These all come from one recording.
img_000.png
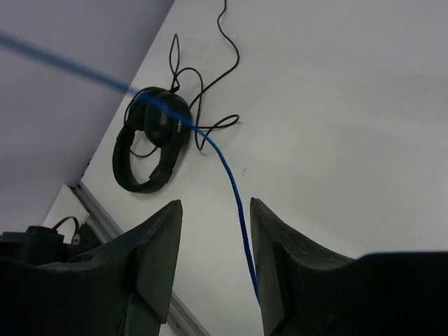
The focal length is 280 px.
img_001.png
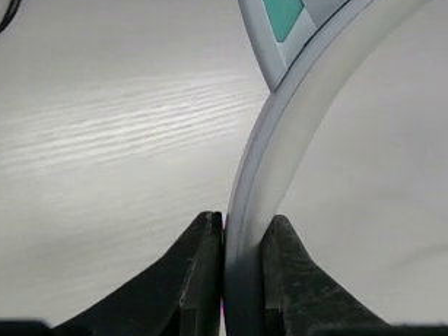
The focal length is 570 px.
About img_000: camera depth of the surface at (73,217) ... 596 millimeters
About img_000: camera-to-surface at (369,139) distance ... 275 millimeters
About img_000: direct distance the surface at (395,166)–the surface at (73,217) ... 604 millimeters
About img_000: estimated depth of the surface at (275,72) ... 383 millimeters
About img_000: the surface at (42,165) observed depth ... 649 millimeters
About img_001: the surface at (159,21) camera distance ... 404 millimeters
